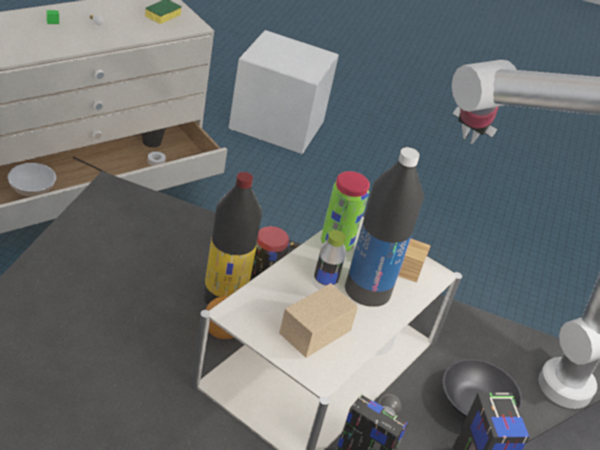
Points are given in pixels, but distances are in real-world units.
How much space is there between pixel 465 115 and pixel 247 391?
26.33 inches

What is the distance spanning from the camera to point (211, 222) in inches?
80.22

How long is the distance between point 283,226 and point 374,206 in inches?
62.11

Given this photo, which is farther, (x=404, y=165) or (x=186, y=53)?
(x=186, y=53)

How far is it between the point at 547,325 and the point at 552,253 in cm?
38.3

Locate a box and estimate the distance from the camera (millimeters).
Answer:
(318, 320), 1501 millimeters

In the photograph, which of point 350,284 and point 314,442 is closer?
point 314,442

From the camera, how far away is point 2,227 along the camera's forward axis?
8.647 ft

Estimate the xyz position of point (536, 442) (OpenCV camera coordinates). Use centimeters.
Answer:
(44.2, 40.7, 169.7)

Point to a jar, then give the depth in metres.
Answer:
(346,207), 1.661 metres

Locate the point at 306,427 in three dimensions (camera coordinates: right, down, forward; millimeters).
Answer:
(11, 364, 1640)

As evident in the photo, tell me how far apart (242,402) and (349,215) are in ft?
1.29

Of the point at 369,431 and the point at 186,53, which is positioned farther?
the point at 186,53

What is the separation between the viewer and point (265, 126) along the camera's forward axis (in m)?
3.41

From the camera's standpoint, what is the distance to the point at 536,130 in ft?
12.67

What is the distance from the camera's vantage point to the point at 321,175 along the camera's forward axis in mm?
3344

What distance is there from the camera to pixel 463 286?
9.870ft

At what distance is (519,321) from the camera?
292.6 centimetres

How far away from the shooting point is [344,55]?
4.07 metres
